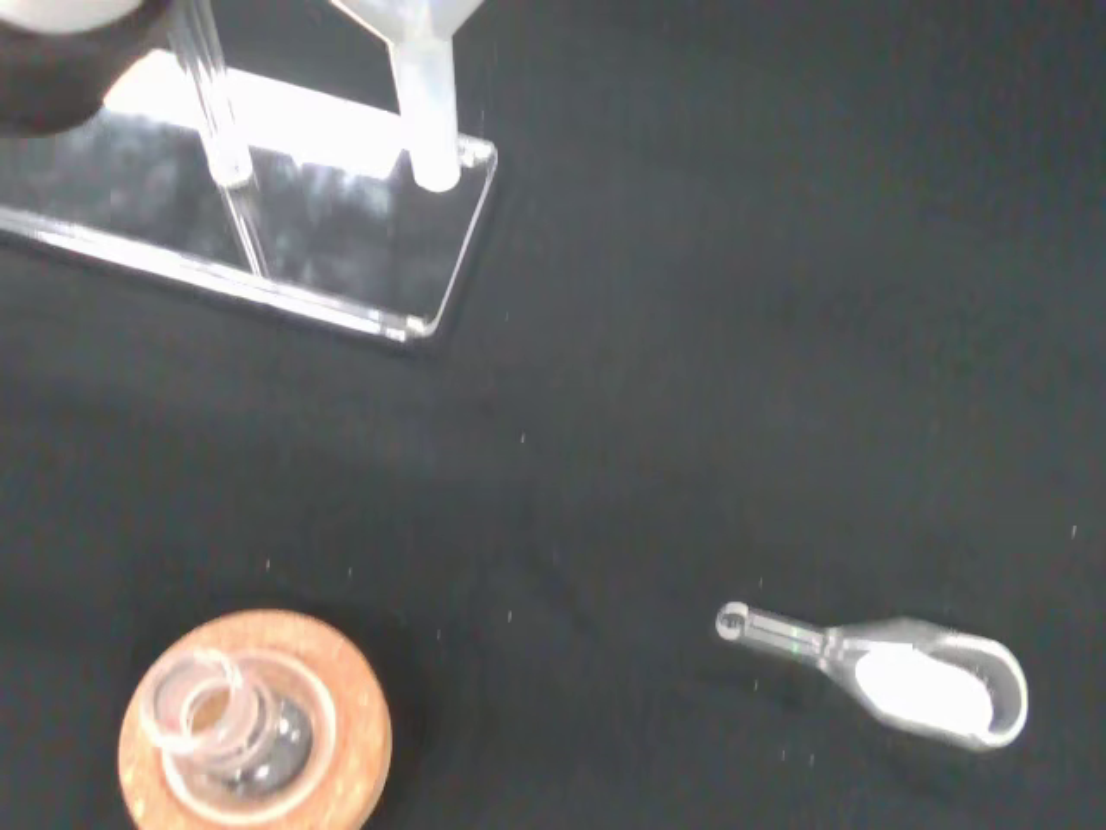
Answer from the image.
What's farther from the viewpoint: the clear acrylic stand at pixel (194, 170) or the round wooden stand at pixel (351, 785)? the clear acrylic stand
